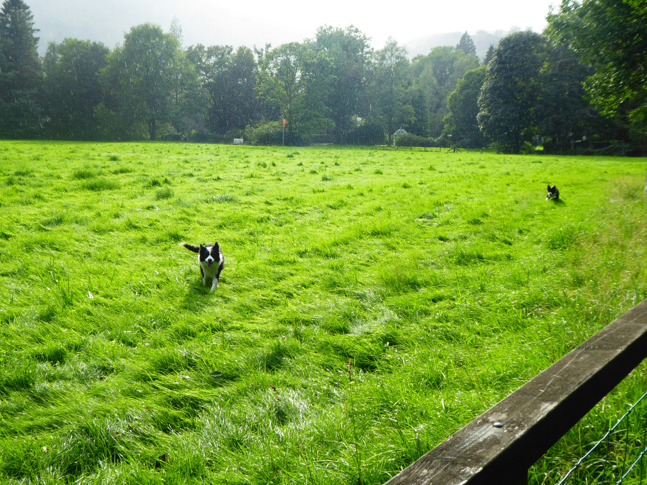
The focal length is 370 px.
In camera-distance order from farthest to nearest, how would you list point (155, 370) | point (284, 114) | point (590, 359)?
point (284, 114) → point (155, 370) → point (590, 359)

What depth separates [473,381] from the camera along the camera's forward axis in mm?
3207

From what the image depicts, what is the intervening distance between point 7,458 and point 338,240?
6.08 m

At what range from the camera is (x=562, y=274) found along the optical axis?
5543mm

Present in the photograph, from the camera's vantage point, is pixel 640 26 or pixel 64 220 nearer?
pixel 64 220

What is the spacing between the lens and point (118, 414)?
10.1 feet

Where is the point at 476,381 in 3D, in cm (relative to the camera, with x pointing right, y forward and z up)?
(130, 316, -119)

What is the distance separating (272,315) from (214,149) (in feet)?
95.6

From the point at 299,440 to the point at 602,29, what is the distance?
22.7 metres

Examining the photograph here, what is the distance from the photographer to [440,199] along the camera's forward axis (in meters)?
11.9

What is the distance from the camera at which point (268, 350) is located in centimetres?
400

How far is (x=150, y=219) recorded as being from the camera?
30.8 ft

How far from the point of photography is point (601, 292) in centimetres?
431

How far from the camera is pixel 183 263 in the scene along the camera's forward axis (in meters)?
6.89

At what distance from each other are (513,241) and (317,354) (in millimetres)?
5713

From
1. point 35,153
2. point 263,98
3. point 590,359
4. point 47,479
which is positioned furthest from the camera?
point 263,98

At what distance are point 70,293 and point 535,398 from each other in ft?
19.2

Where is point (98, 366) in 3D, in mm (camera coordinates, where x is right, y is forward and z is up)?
(-2301, 3795, -1264)

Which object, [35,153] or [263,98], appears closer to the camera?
[35,153]

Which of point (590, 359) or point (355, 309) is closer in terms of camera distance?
point (590, 359)

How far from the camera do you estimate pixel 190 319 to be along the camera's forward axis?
15.6ft

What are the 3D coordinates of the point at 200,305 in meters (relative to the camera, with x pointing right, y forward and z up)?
(-1.71, 5.18, -0.89)

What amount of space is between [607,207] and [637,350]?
10751mm
